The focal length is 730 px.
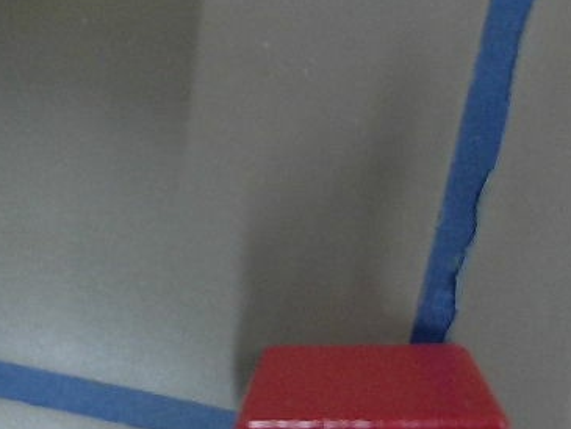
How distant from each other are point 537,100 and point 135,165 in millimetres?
95

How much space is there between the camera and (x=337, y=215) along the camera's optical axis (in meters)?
0.17

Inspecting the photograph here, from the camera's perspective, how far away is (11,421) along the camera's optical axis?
18.8cm

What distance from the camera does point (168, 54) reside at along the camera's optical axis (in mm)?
172

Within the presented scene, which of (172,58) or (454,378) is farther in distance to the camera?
(172,58)

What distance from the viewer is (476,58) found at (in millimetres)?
168

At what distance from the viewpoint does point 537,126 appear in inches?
6.62

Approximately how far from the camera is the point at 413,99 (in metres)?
0.17

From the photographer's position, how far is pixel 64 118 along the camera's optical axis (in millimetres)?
176

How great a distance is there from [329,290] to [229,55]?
60 millimetres

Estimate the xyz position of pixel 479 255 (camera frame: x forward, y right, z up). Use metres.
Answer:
(0.173, 0.046, -0.010)

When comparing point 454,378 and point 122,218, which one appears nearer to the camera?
point 454,378

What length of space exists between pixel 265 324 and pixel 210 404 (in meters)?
0.03

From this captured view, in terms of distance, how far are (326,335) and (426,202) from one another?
40mm

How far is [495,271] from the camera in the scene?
0.17 meters

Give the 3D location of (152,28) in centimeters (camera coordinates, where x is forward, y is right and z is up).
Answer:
(17.2, -3.1, 4.3)

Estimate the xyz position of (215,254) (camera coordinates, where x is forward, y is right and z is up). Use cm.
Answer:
(17.8, -1.7, -1.0)

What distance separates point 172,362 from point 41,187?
54 mm

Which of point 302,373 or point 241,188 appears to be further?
point 241,188

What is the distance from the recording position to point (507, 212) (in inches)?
6.72
